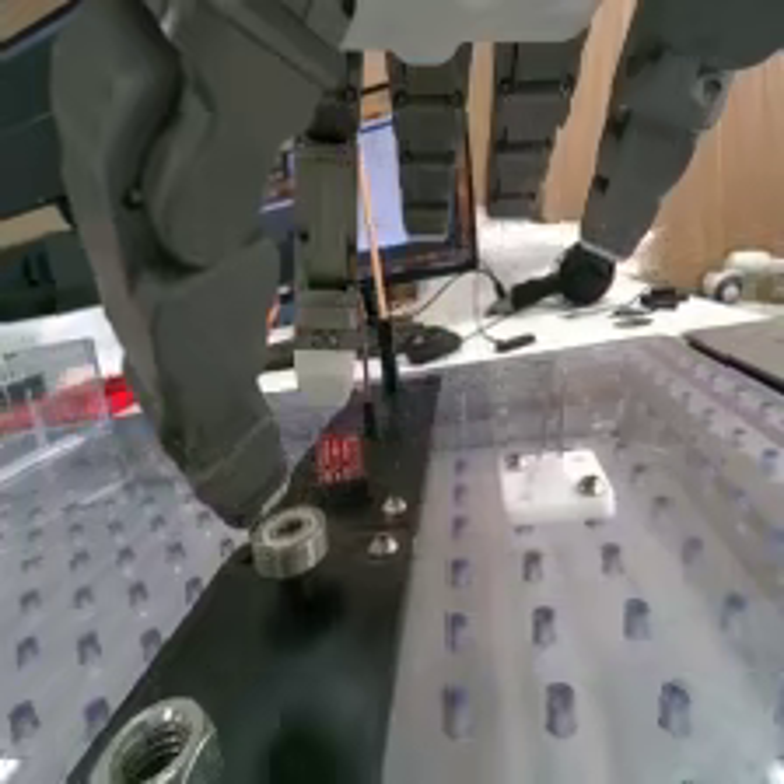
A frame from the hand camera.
Looking at the nut and the dark strip, what sits nearer the lens is the nut.
To grasp the bearing, the gripper must open about 0.02 m.
